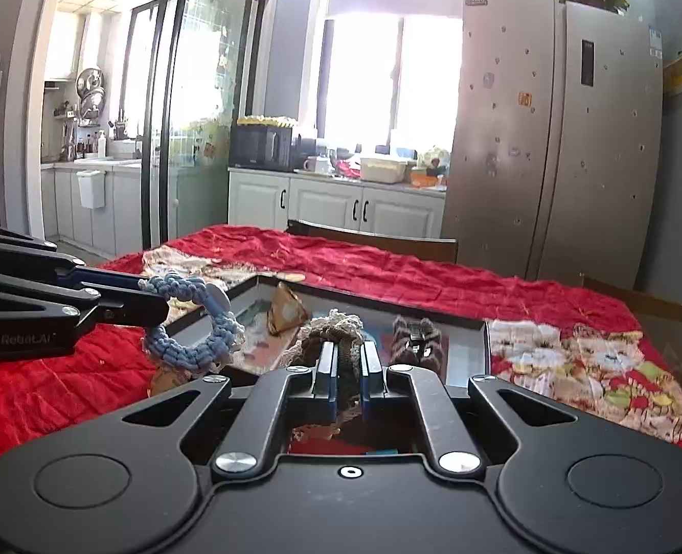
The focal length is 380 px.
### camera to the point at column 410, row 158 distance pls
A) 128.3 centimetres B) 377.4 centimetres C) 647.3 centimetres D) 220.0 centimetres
D

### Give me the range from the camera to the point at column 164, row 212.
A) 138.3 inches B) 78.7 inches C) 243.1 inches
B

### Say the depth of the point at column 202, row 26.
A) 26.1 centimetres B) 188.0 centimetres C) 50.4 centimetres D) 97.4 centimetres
B

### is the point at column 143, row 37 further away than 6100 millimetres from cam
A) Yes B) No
B

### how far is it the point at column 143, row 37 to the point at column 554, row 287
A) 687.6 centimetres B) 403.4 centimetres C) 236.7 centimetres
B

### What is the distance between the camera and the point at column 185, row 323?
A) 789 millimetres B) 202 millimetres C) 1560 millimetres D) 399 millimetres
D

